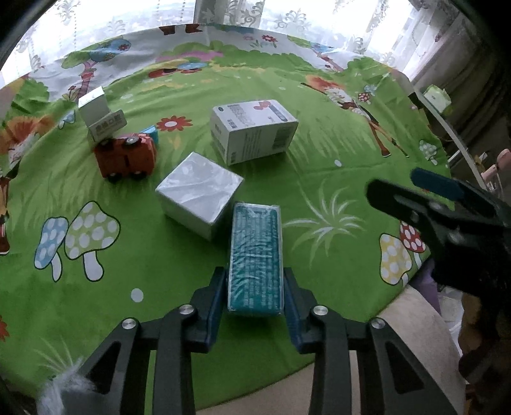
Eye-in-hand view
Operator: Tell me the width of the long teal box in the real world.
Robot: 1.1 inches
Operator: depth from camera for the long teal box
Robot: 4.0 inches
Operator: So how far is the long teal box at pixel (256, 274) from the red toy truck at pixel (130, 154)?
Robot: 5.0 inches
